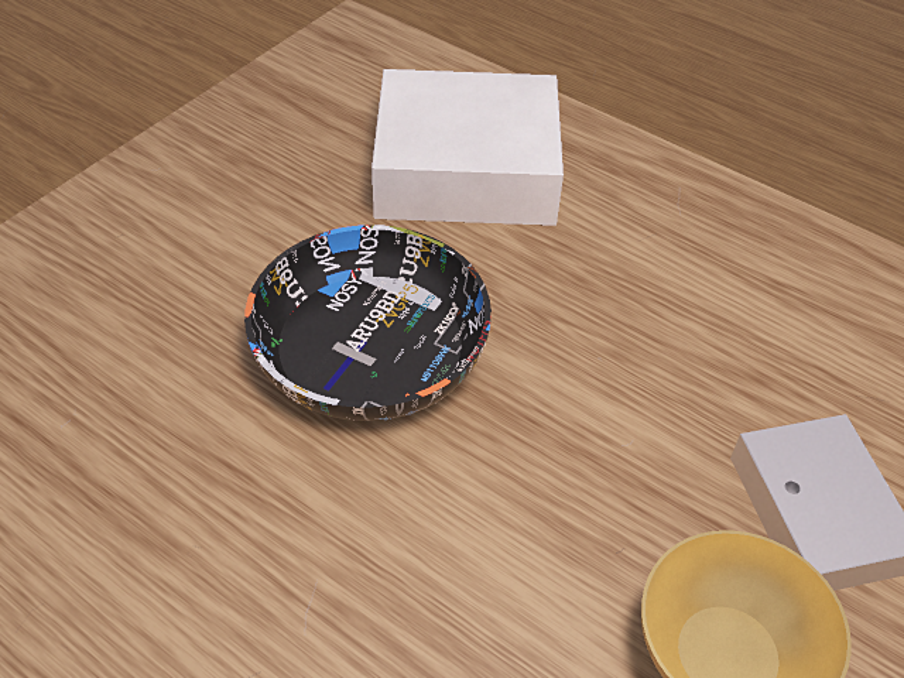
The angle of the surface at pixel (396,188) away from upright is 0 degrees.
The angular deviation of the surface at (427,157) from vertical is 90 degrees.
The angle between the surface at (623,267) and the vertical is 90 degrees.
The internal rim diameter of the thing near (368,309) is 12.7 cm.
